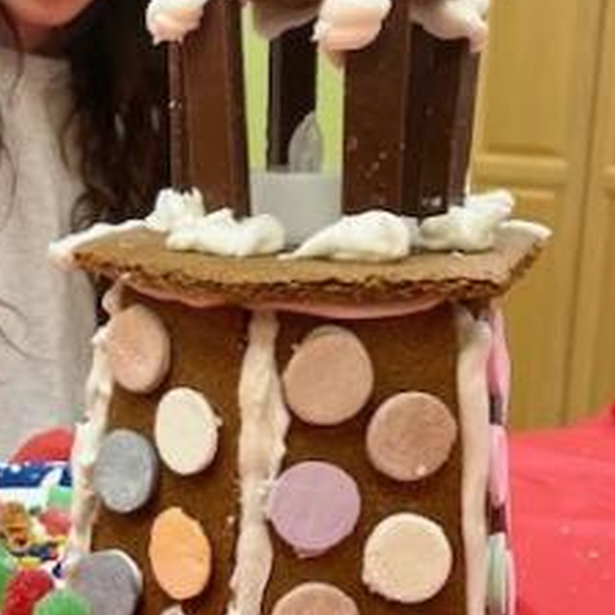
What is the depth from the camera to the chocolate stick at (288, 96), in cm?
64.9
